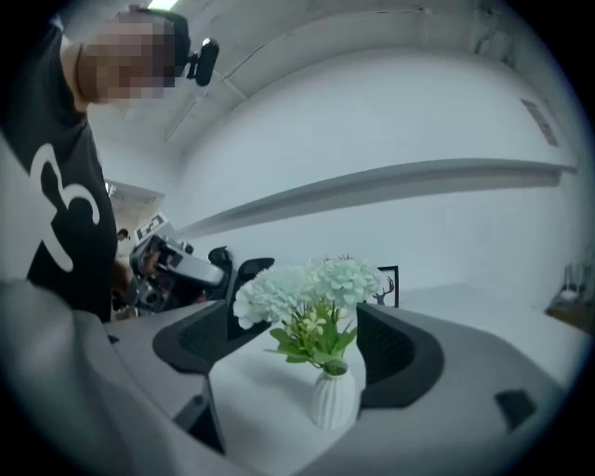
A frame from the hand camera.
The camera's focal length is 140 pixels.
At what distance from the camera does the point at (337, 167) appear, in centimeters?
79.6 cm
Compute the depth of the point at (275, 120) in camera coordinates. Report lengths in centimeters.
107.5 cm
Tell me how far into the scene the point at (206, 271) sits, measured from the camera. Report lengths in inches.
6.2 in
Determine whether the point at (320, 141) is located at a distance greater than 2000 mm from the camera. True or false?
False
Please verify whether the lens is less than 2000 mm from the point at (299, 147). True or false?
True
